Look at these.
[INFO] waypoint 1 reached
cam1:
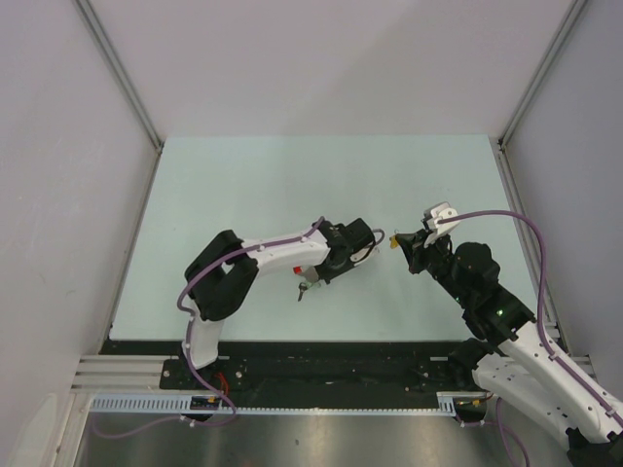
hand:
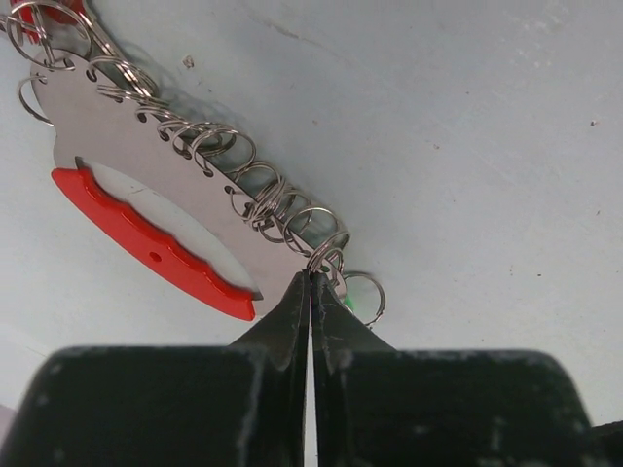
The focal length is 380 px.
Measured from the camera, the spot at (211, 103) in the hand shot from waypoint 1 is 0.134 m away.
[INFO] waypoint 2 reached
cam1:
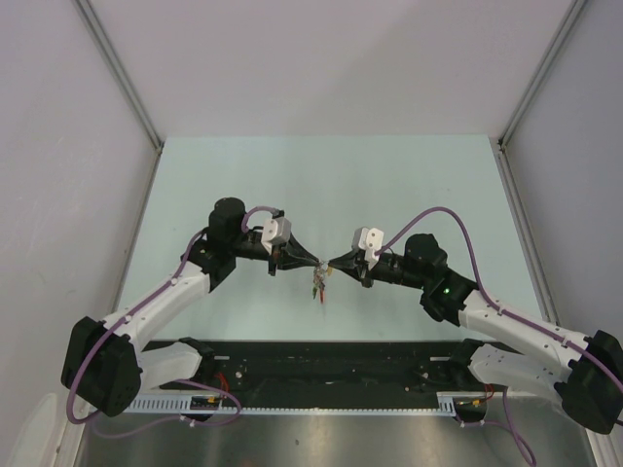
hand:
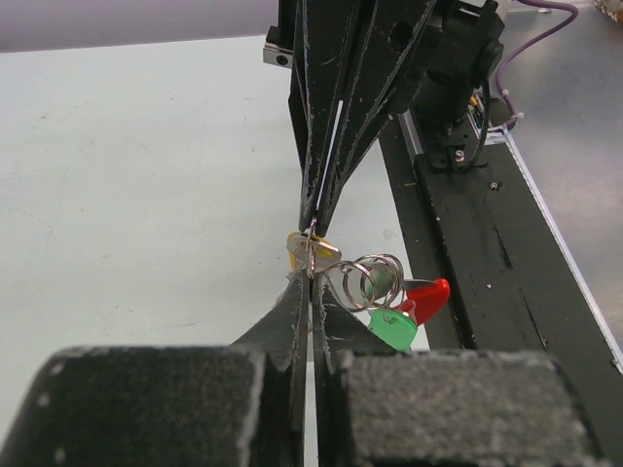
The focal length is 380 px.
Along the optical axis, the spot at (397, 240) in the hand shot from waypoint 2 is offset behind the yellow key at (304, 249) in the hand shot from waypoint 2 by 0.243 m.
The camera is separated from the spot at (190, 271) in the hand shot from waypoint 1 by 0.188 m.
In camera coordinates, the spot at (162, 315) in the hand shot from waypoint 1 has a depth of 0.232 m.
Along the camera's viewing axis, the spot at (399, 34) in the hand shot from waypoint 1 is 0.106 m out.
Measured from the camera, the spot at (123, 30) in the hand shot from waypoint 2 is 0.665 m away.
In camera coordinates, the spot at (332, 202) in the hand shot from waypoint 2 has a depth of 0.161 m.
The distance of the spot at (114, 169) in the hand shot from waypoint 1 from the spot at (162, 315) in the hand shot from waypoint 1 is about 0.106 m.
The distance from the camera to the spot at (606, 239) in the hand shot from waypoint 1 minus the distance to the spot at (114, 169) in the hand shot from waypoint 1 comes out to -0.031 m.
